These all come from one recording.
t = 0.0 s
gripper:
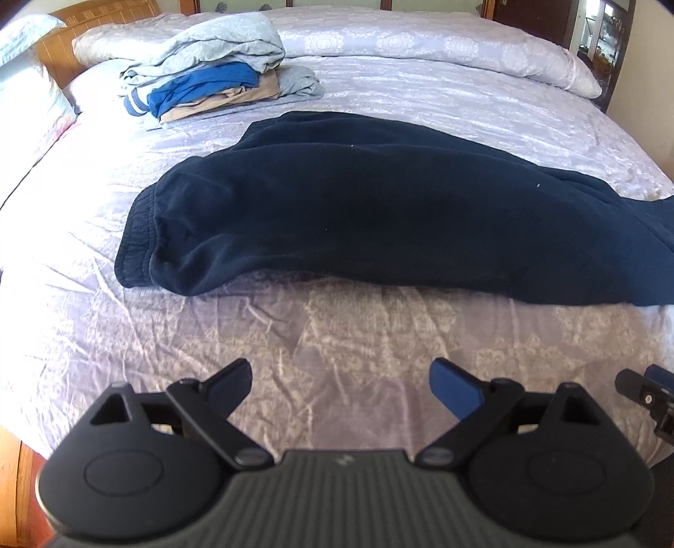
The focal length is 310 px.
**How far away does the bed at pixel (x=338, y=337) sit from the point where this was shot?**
About 19.4 cm.

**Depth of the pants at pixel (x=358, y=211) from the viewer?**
About 20.8 cm.

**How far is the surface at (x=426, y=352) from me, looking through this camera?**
About 18.8 cm.

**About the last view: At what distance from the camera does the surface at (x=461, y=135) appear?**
About 39.2 cm.

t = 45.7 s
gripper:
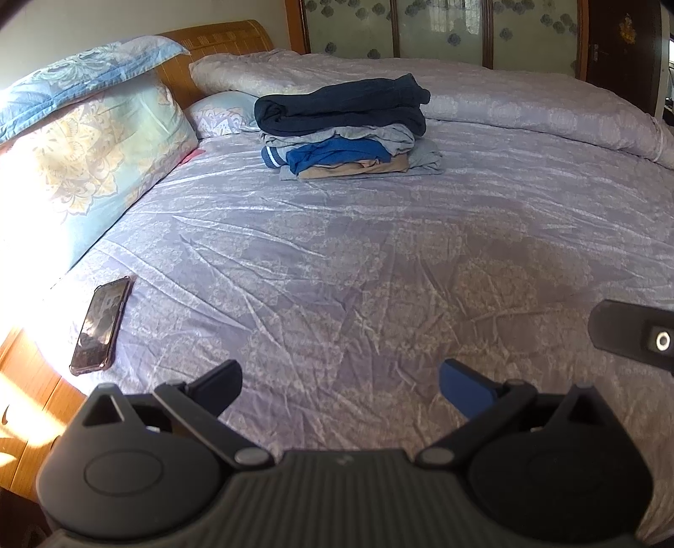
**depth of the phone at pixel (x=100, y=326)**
About 32.8 cm.

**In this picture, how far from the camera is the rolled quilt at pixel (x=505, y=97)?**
About 72.2 cm.

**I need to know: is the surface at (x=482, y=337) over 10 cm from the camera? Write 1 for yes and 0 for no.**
1

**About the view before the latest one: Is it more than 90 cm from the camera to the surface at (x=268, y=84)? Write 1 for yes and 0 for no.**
0

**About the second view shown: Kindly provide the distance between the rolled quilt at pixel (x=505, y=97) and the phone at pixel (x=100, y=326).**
About 110.0 cm.

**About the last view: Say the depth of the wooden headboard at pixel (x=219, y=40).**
About 108.9 cm.

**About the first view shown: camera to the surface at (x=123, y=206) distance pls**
About 28.5 cm.

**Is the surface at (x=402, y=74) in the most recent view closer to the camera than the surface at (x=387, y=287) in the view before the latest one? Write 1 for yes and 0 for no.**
0

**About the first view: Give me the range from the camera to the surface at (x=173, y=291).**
About 19.7 cm.

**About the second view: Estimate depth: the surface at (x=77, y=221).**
About 45.6 cm.

